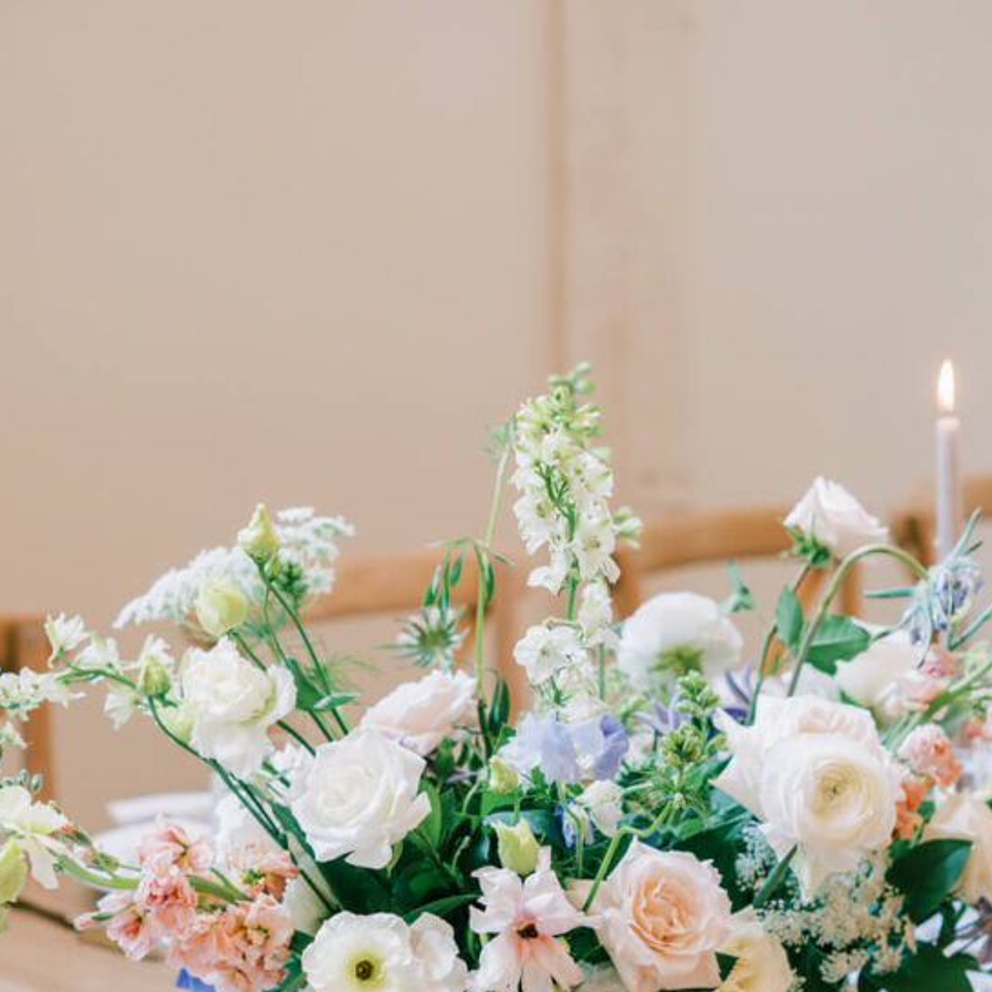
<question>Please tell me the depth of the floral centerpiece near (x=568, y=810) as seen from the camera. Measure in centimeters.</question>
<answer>Approximately 152.3 cm</answer>
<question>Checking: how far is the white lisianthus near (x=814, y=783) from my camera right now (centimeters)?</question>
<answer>Approximately 149.7 cm</answer>
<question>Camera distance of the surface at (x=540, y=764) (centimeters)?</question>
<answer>Approximately 154.8 cm</answer>
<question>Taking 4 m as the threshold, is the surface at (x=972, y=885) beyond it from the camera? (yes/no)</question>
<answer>No</answer>
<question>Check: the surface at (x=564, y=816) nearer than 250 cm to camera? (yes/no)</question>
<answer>Yes</answer>
